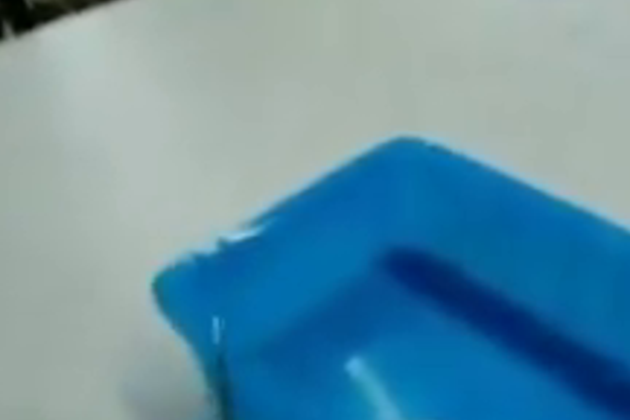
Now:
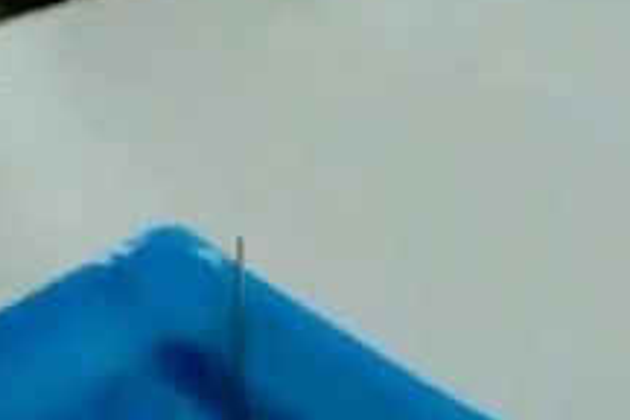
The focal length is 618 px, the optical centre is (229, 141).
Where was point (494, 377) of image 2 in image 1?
out of view
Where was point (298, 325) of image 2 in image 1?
[536, 211]
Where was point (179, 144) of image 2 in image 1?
[350, 92]
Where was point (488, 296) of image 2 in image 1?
out of view
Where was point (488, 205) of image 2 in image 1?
out of view
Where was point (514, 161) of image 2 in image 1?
out of view
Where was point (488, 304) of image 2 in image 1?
out of view
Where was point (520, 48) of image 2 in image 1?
out of view
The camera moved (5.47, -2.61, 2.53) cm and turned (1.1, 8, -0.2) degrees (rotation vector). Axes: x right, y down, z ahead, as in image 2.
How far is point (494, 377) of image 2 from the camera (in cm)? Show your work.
Match in image 1: out of view, so can't triangulate
Depth ≈ 20.4 cm
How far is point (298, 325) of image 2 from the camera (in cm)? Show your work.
Match in image 1: (536, 211)
Lens distortion: too large to triangulate
Depth ≈ 17.3 cm
